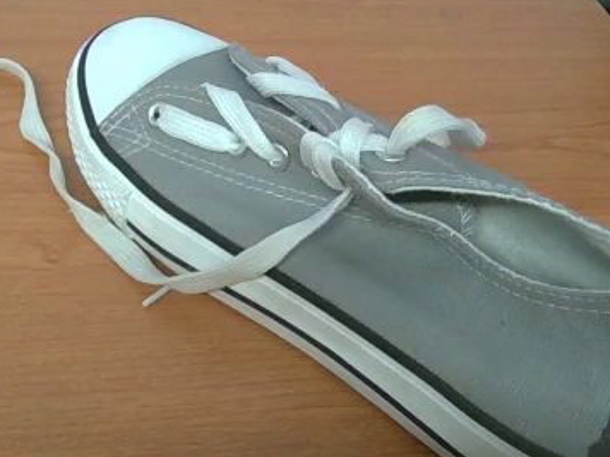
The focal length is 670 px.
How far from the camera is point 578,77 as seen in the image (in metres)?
0.360

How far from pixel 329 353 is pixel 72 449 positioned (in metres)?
0.080

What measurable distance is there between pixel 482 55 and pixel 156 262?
8.87 inches

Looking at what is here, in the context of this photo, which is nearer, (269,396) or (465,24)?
(269,396)

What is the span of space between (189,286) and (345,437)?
2.67 inches

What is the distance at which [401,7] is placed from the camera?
15.98 inches

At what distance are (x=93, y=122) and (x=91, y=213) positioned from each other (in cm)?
3.3

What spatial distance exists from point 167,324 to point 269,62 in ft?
0.331

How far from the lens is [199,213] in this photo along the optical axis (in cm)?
21.9

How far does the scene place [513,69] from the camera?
36.1 centimetres

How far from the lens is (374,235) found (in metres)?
0.200

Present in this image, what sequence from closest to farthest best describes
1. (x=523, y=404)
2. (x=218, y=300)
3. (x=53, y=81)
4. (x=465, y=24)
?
(x=523, y=404) < (x=218, y=300) < (x=53, y=81) < (x=465, y=24)

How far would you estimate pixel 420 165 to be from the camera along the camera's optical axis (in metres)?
0.191

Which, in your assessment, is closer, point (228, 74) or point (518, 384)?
point (518, 384)

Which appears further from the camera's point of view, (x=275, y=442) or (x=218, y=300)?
(x=218, y=300)

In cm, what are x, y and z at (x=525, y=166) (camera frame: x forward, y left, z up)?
(30.0, -9.5, 2.7)

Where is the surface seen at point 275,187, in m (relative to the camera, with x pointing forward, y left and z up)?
(0.213, 0.010, 0.013)

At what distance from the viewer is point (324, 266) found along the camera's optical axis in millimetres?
202

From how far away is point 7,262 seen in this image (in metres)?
0.233

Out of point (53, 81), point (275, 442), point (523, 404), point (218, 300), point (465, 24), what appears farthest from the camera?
point (465, 24)

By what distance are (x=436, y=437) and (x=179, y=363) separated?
8.0 cm

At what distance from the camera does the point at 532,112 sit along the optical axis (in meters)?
0.333

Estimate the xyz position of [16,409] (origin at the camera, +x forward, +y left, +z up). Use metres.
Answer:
(0.192, 0.085, -0.054)
